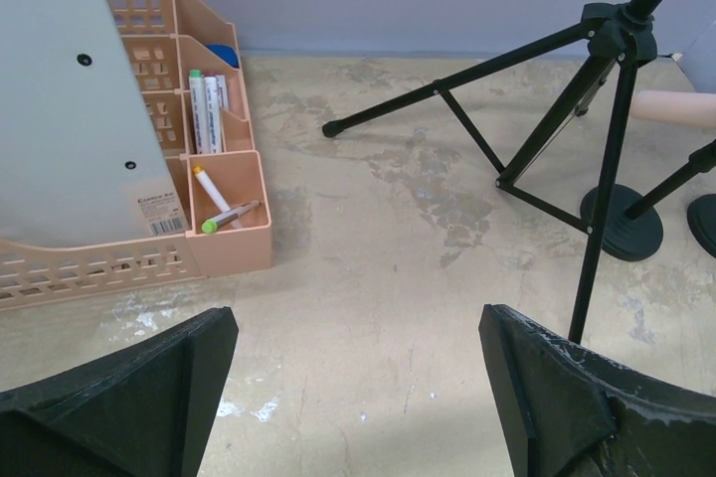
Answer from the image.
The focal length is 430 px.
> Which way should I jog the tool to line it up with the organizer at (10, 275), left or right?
Left.
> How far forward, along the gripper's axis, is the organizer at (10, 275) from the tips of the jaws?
Approximately 4.8 in.
